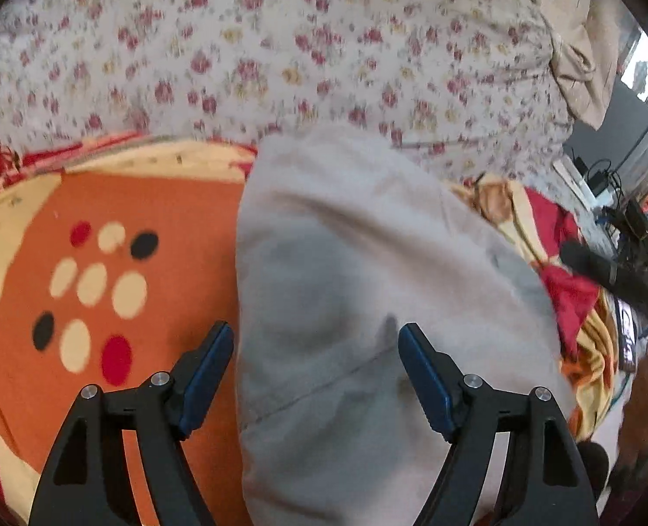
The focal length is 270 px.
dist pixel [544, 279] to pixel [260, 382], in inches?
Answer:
17 inches
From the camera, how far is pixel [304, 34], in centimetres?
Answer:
26 centimetres
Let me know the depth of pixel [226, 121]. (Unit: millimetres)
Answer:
289 millimetres
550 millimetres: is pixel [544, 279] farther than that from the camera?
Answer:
no
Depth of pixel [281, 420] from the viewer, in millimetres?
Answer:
104 millimetres
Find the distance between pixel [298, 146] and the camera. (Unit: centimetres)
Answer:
17 centimetres
